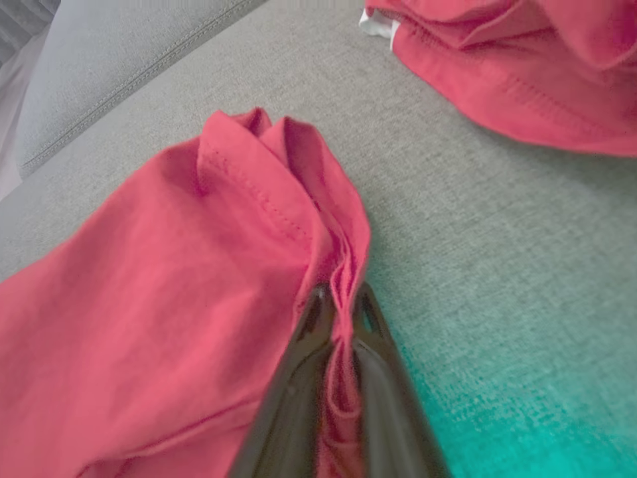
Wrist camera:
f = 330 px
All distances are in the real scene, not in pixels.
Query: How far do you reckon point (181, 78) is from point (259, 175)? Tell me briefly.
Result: About 173 millimeters apart.
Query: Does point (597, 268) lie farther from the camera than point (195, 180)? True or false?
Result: false
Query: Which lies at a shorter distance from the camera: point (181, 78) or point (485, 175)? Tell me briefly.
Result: Point (485, 175), by the look of it.
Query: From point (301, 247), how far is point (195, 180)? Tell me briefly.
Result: Looks like 46 millimeters.
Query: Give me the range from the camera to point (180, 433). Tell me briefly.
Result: 85 millimeters from the camera.
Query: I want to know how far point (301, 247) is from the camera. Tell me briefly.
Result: 99 millimeters from the camera.
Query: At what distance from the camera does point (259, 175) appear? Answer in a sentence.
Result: That's 106 millimeters.
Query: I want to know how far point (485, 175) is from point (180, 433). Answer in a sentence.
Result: They're about 117 millimeters apart.
